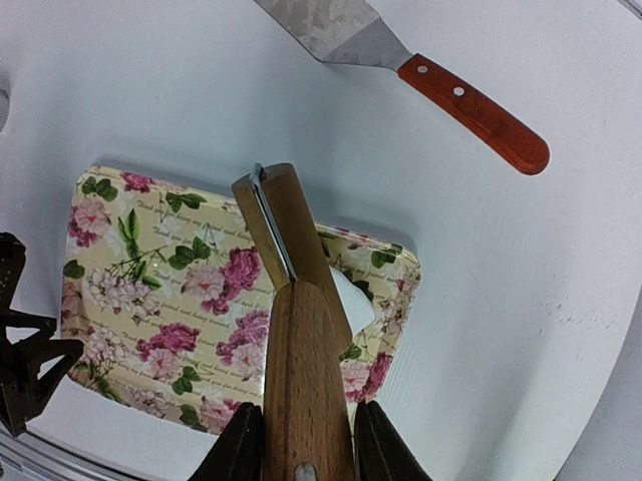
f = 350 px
Q1. camera distance: the surface at (x=430, y=391) less than the surface at (x=137, y=93)?
A1. no

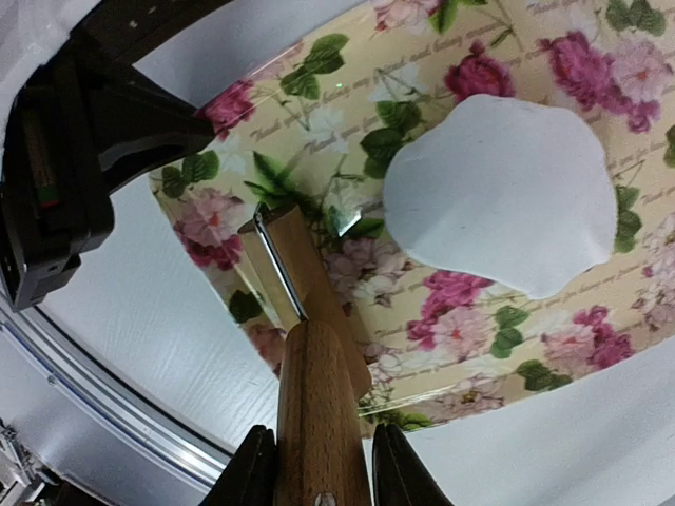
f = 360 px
Q2. camera distance: the surface at (x=157, y=300) less than the surface at (x=215, y=230)?
A2. no

